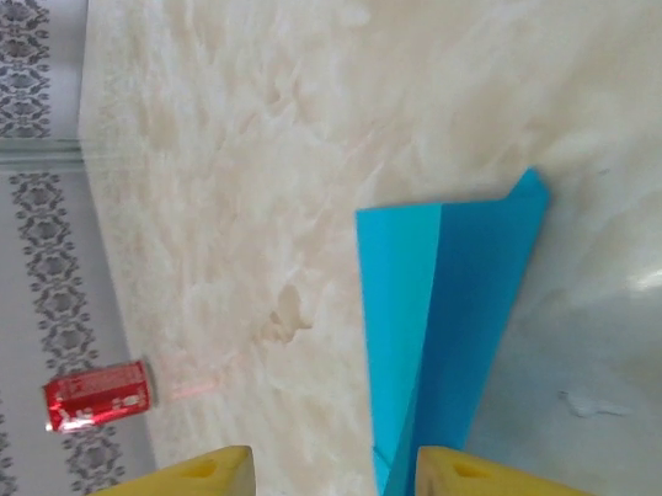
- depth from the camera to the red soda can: 54 cm
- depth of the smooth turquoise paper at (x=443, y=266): 13 cm
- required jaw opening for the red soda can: 6 cm
